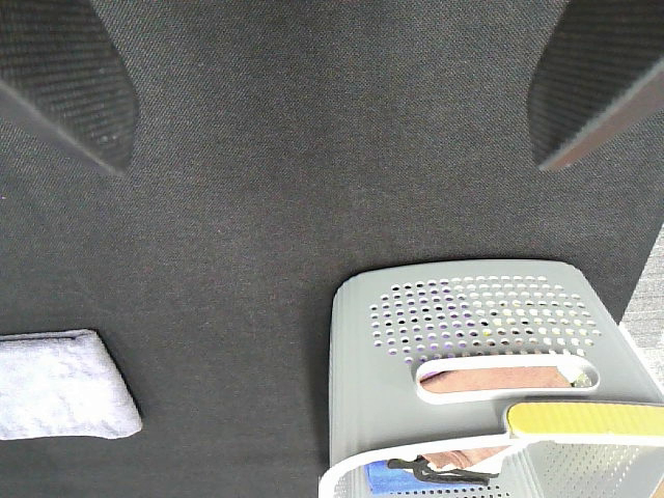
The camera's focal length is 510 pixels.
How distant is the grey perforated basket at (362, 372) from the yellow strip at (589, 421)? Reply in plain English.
Roughly 5.5 in in a straight line.

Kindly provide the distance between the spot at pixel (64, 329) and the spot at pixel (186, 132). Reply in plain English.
Roughly 9.6 in.

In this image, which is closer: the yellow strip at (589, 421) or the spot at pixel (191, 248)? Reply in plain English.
Going with the yellow strip at (589, 421).

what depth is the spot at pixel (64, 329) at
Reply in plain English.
19.0 in, roughly.

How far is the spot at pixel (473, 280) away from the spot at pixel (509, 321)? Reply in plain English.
Somewhere around 2.0 in.

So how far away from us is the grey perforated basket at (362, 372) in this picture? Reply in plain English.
The depth is 14.0 in.

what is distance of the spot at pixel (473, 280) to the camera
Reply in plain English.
It's 16.4 in away.

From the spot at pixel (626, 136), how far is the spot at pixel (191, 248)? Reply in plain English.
My estimate is 13.6 in.

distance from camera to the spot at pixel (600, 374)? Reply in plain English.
About 13.1 in from the camera.

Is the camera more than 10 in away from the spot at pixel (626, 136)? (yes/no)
yes

